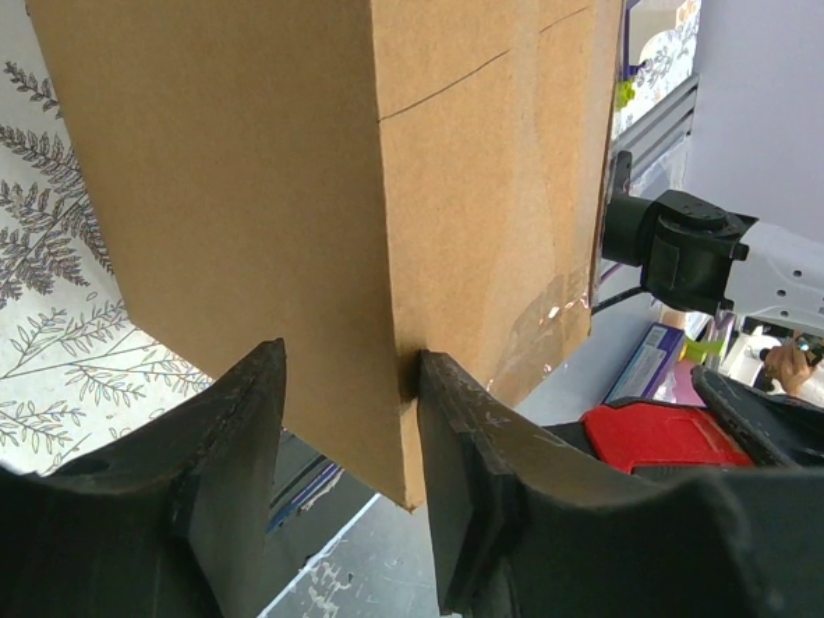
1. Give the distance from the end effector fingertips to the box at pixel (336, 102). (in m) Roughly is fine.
0.06 m
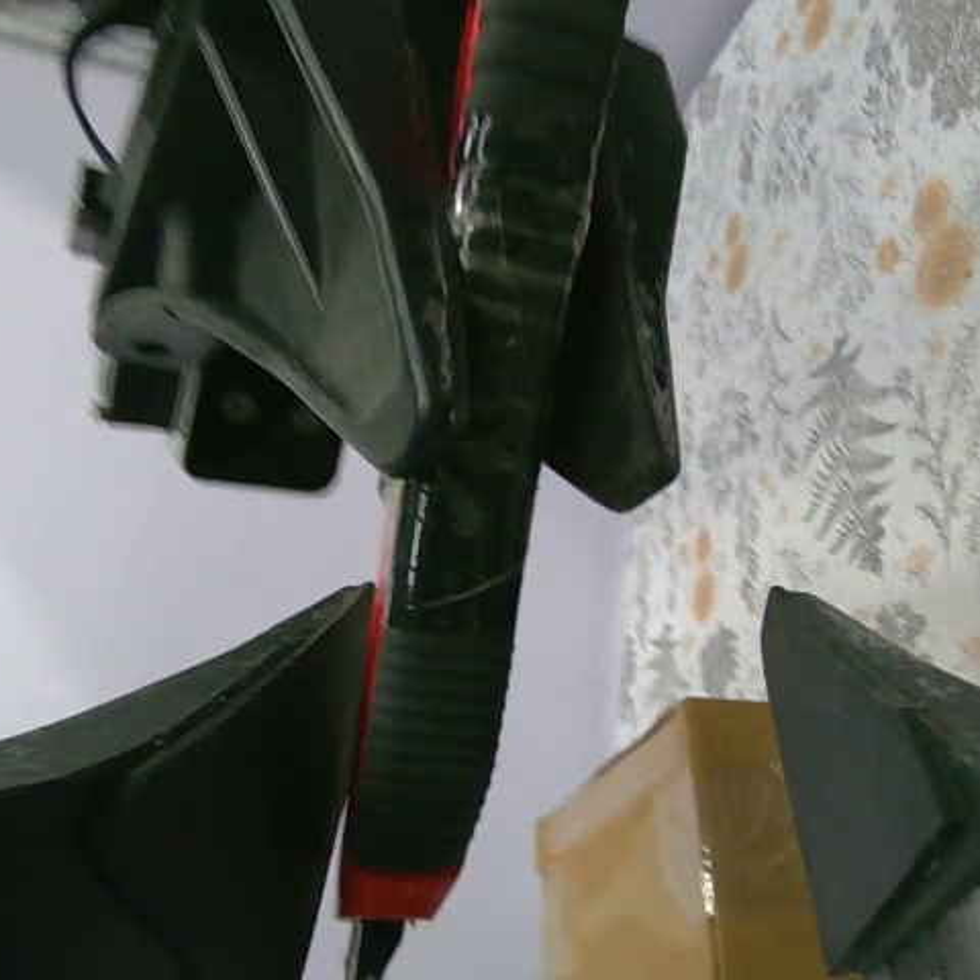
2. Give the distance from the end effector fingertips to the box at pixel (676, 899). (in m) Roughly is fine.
0.19 m
